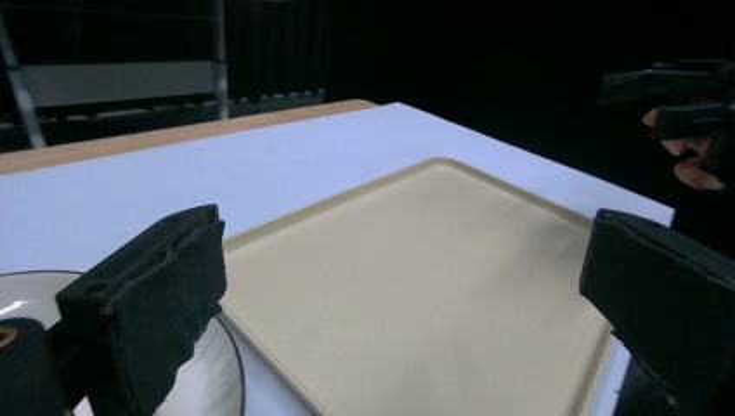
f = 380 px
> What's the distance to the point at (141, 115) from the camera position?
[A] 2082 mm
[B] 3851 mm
[A]
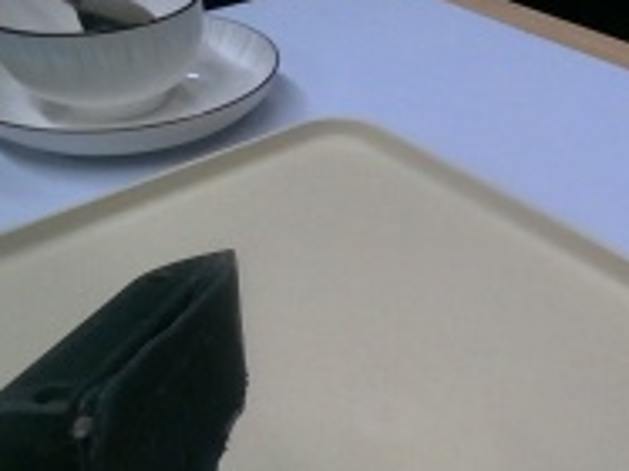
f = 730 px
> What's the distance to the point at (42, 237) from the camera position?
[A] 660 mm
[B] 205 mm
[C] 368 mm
[C]
